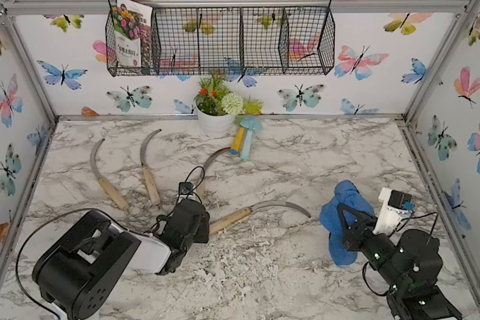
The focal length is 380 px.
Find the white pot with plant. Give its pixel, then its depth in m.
(219, 108), 1.071 m
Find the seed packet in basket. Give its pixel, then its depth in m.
(130, 19), 0.895 m
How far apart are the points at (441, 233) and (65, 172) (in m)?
1.036
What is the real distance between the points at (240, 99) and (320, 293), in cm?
53.7
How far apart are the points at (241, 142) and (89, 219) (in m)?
0.663
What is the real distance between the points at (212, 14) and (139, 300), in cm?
71.4
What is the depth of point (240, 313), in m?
0.849
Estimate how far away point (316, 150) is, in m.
1.148
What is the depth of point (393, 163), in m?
1.118
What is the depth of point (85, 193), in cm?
105.5
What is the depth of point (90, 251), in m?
0.562
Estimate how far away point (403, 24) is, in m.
1.023
